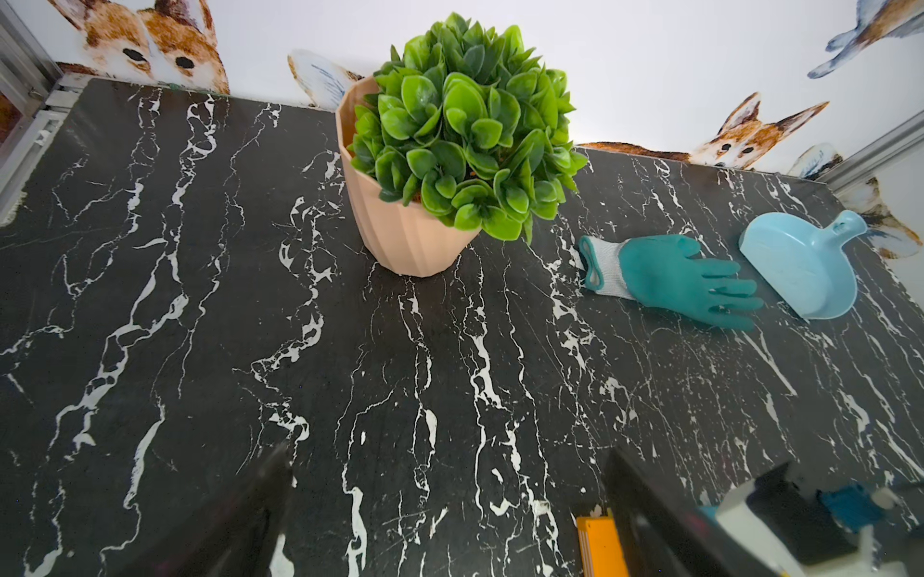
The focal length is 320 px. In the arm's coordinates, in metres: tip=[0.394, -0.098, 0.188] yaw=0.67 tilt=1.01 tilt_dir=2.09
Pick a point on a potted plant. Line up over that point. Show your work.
Potted plant: at (451, 150)
Where the gripper would land: (396, 474)
Error right in the image: about 0.001 m
Error up in the image: about 0.141 m
Image right, in the arm's axes = (cos(yaw), sin(yaw)) = (cos(0.67), sin(0.67)) = (0.784, 0.621)
Image up, in the arm's axes = (-sin(yaw), cos(yaw)) = (-0.621, 0.784)
Move = error right * image right + error up * image up = 0.001 * (0.784, 0.621) + 0.141 * (-0.621, 0.784) = (-0.087, 0.111) m
Goal = tip + move = (0.394, -0.098) + (-0.087, 0.111) = (0.307, 0.013) m
Length of the move = sqrt((-0.087)^2 + 0.111^2) = 0.141 m
Lined up before moving (within 0.02 m)? 0.141 >= 0.02, so no
